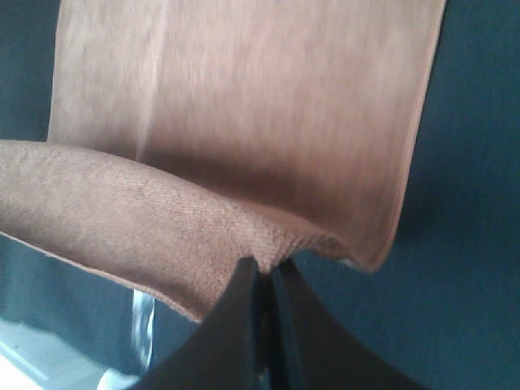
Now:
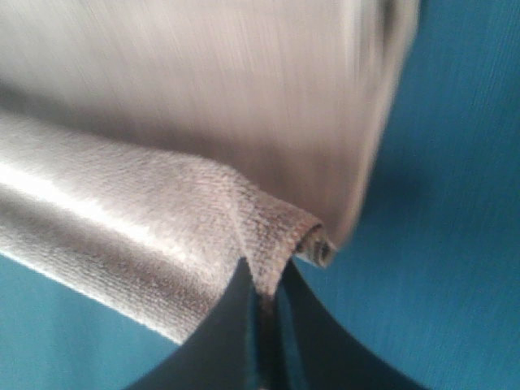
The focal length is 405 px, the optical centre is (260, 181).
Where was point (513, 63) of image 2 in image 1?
out of view
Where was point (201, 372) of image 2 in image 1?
on the gripper
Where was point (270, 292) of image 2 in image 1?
on the gripper
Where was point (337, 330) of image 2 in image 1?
on the gripper
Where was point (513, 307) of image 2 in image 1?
out of view
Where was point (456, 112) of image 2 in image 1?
out of view
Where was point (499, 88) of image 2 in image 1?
out of view
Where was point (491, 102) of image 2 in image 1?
out of view
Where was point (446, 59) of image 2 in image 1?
out of view
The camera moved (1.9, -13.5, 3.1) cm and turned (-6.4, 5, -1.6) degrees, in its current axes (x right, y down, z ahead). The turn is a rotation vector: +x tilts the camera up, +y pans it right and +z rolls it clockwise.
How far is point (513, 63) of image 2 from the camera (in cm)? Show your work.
In image 1: out of view, so can't triangulate
Depth by eye ~ 15.7 cm
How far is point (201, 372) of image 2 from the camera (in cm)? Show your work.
In image 1: it moves with the camera, so can't triangulate
Depth by eye ~ 6.5 cm
